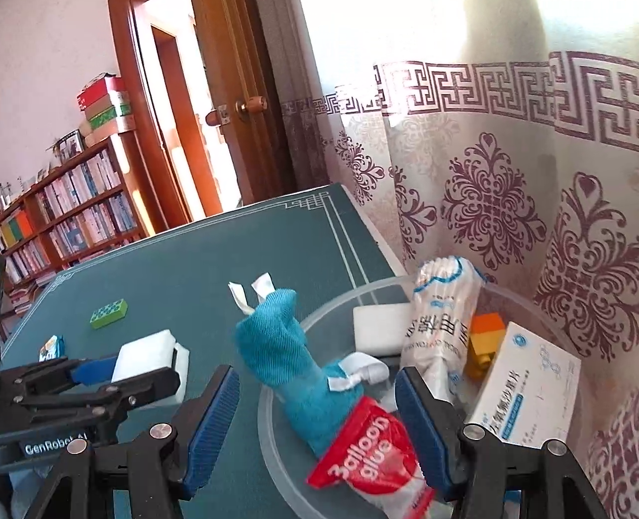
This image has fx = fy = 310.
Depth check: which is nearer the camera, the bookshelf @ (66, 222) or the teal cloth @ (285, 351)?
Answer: teal cloth
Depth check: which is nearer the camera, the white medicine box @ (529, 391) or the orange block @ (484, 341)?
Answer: white medicine box
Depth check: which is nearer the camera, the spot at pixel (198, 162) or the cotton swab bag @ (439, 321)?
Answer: cotton swab bag @ (439, 321)
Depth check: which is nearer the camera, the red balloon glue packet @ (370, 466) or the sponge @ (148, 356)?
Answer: red balloon glue packet
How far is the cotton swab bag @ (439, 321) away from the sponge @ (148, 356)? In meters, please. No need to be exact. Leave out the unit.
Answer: 0.19
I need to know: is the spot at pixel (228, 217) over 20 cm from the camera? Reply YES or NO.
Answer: YES.
